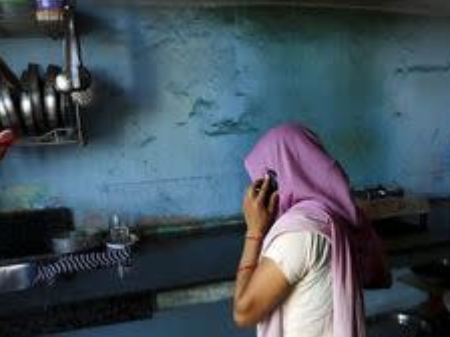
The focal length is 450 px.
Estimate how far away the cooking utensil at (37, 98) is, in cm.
147.7
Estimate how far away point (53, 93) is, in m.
1.48
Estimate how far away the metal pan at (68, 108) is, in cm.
151.5
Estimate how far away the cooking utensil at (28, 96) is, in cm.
146.6
